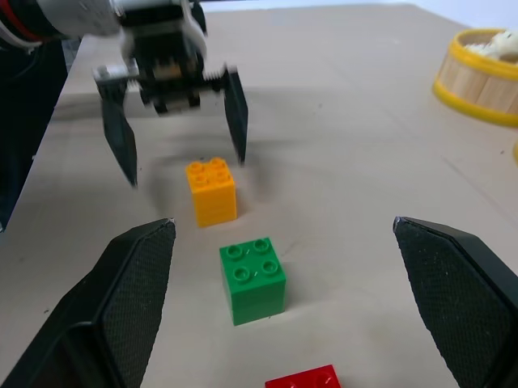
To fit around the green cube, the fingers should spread 3.3 cm.
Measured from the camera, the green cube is 16.8 cm away.
